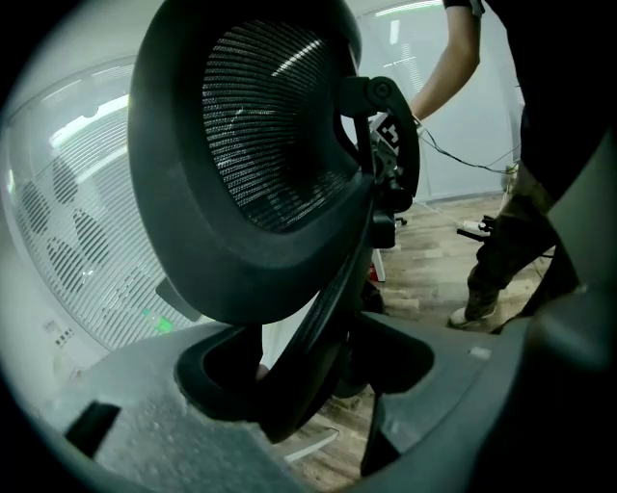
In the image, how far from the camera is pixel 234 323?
0.239 ft

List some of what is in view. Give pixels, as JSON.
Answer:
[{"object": "backrest", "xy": [259, 163]}]

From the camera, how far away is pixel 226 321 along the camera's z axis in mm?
71

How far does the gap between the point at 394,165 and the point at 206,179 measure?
35.5cm

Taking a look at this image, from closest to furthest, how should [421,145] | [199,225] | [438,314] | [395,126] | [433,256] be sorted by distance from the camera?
1. [199,225]
2. [395,126]
3. [438,314]
4. [433,256]
5. [421,145]

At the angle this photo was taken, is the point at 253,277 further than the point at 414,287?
No

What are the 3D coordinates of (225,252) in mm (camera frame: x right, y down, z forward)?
(-41, 4, 65)

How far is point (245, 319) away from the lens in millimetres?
75

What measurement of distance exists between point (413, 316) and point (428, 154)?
1.77 metres

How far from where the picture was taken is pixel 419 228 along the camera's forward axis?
1.34m

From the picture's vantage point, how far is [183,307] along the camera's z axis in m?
0.50

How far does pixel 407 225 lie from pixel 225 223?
183.6 centimetres

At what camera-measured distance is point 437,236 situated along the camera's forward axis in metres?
1.16

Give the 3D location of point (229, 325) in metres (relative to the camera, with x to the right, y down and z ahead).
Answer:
(-0.047, 0.049, 0.074)

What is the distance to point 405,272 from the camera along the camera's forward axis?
109.9 centimetres

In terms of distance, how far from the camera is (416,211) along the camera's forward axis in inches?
60.86

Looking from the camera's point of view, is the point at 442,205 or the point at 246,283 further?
the point at 442,205

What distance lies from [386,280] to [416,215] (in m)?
0.99
